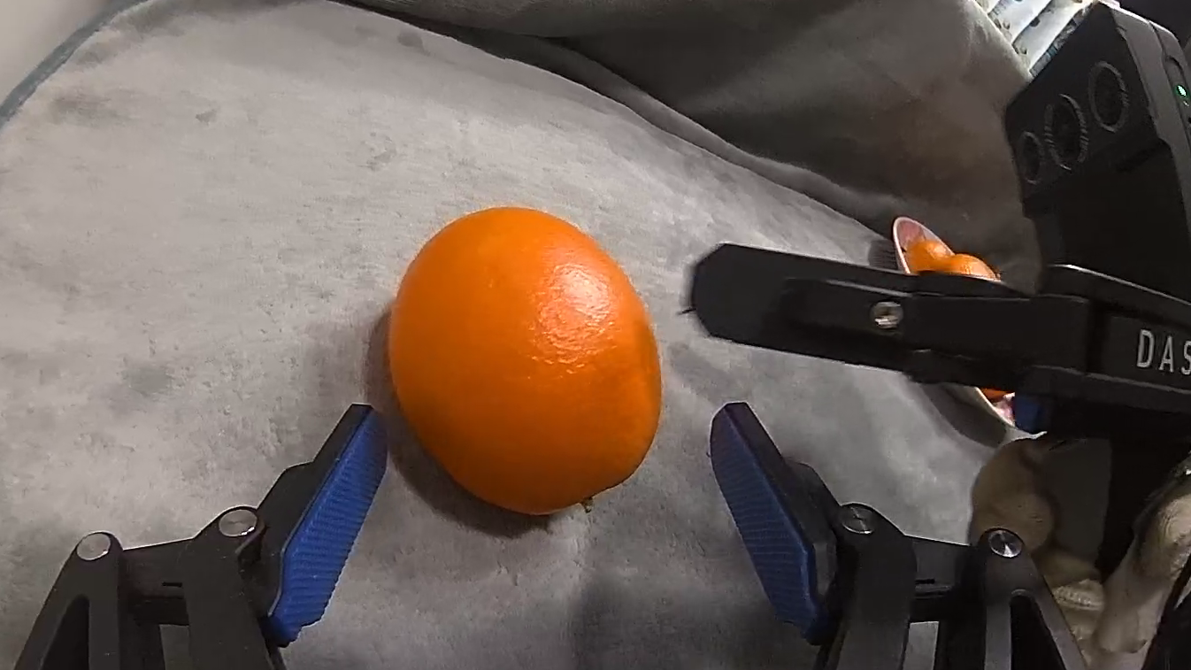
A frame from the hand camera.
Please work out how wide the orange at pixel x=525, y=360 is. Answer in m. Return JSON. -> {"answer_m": 0.059}
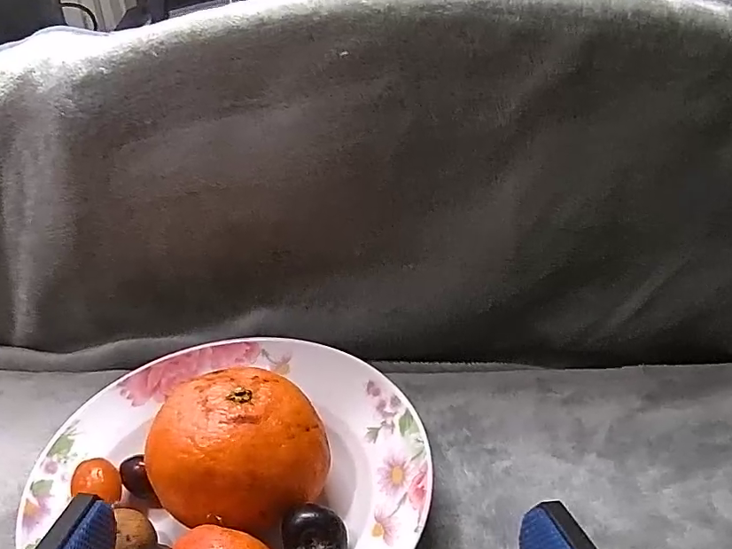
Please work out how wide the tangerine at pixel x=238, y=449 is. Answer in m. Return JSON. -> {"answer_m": 0.069}
